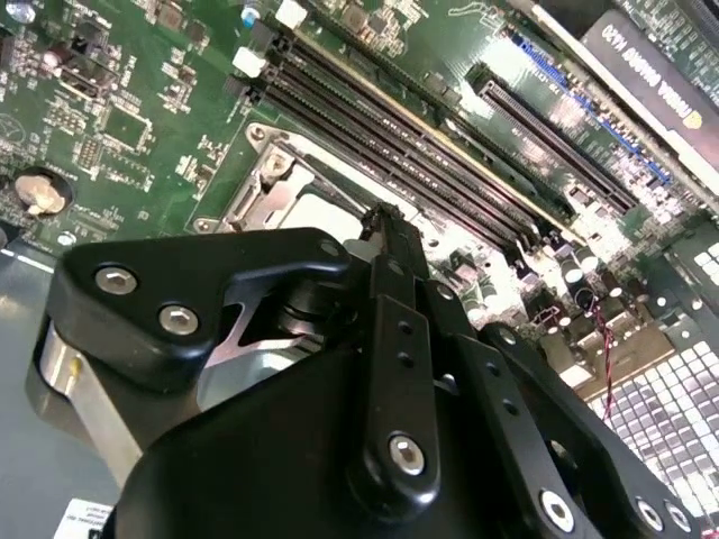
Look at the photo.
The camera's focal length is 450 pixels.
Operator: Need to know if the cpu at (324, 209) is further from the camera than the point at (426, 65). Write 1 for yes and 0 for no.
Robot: 1
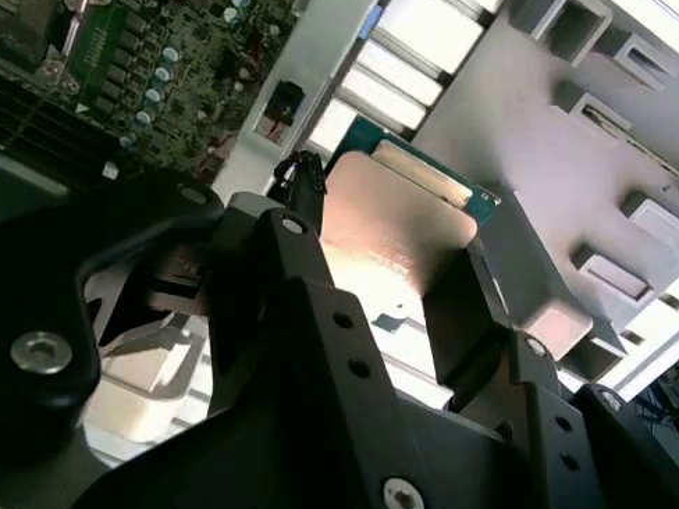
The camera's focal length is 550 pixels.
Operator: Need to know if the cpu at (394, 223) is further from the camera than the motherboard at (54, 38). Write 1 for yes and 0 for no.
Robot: 0
